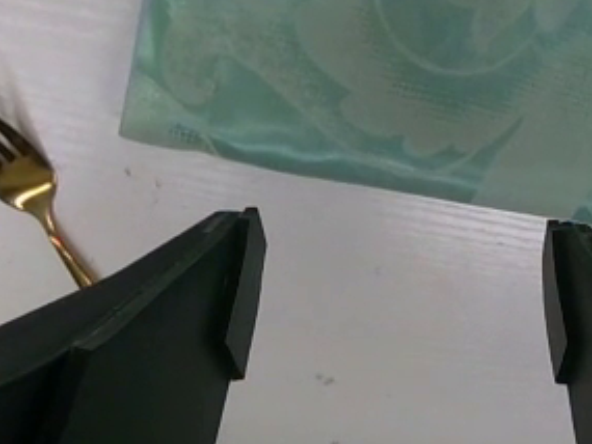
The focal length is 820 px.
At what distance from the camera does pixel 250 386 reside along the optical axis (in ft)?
1.244

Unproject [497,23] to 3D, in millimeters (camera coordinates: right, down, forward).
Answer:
(76, -75, 297)

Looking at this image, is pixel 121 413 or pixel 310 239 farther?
pixel 310 239

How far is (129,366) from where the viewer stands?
3.99 inches

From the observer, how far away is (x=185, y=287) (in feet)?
0.397

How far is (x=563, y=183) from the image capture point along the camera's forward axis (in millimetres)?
324

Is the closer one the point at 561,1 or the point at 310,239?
the point at 561,1

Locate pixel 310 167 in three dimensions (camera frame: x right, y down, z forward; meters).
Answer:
(0.006, -0.021, 0.314)

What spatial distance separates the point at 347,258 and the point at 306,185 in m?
0.039

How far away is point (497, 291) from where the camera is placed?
365 millimetres

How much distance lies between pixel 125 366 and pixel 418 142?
0.745 feet

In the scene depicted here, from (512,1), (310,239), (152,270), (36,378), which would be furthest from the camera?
(310,239)

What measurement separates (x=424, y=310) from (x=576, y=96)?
0.118 meters

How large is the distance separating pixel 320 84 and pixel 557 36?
3.68 inches

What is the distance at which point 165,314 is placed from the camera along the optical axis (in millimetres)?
112

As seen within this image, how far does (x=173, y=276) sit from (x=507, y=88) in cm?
22.3

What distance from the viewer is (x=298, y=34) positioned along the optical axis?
293mm

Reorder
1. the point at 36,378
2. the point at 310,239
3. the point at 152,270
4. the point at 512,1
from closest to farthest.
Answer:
the point at 36,378, the point at 152,270, the point at 512,1, the point at 310,239

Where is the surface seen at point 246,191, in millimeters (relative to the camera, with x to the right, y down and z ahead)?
(-19, -12, 330)

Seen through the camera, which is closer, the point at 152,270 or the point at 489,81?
the point at 152,270

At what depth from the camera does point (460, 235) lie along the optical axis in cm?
34.8

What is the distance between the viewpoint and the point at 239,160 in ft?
1.022
